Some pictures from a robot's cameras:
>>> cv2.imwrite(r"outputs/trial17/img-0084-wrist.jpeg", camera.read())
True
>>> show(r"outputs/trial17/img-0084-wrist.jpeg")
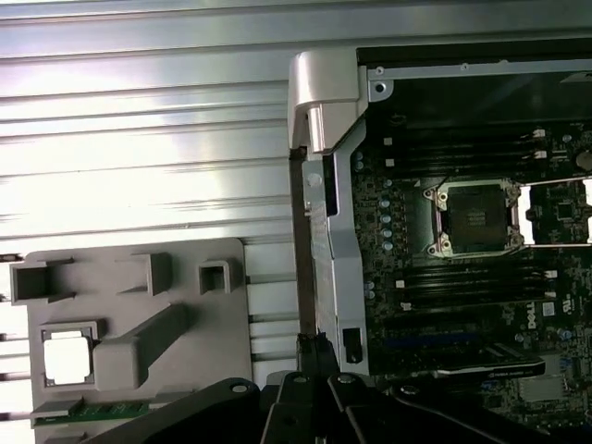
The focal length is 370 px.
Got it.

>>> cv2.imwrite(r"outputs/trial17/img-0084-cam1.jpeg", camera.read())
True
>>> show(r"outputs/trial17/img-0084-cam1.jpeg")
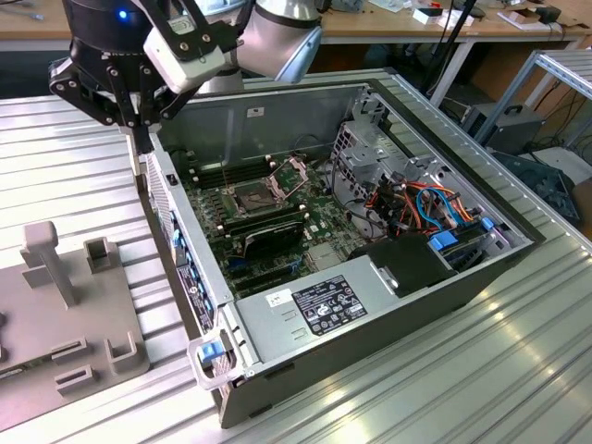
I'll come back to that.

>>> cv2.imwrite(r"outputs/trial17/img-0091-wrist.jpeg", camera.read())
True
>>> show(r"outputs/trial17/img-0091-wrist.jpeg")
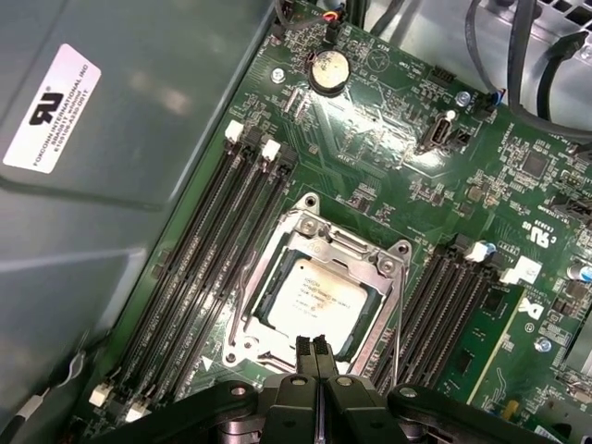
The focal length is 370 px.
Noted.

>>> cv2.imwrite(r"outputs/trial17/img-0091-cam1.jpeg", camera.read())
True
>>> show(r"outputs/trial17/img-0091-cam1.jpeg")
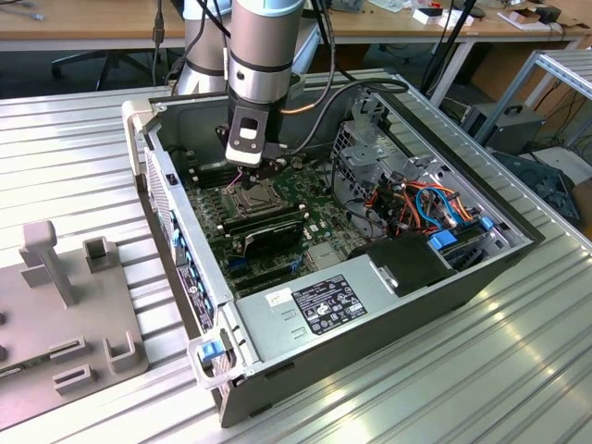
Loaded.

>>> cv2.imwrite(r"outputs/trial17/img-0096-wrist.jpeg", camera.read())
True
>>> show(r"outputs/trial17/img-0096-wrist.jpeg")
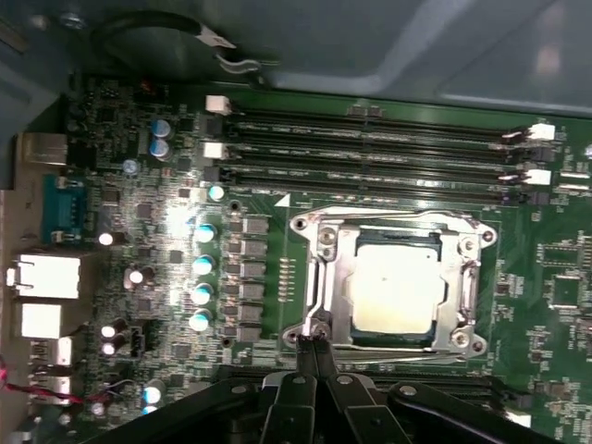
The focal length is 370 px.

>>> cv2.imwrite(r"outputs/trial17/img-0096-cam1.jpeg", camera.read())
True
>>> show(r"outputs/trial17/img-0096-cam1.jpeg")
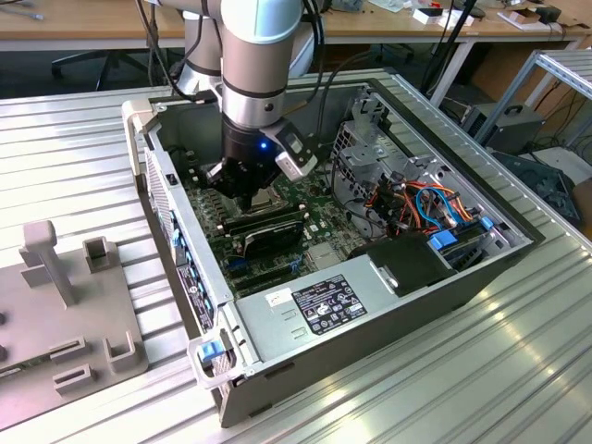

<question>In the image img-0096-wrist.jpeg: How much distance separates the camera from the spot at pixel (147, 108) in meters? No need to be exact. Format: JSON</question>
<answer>{"answer_m": 0.18}</answer>
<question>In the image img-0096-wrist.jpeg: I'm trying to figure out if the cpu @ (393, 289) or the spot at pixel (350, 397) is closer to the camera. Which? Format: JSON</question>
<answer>{"answer": "spot at pixel (350, 397)"}</answer>
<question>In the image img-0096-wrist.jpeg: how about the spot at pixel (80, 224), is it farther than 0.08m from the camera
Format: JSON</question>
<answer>{"answer": true}</answer>
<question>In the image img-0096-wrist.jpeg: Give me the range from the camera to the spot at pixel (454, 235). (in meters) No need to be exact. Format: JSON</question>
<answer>{"answer_m": 0.18}</answer>
